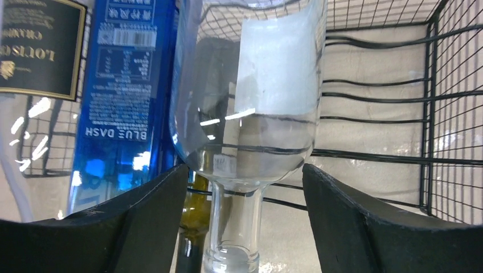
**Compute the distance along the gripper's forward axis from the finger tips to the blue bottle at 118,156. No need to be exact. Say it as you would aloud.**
Two centimetres

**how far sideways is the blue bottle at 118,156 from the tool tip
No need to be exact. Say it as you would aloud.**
Left by eight centimetres

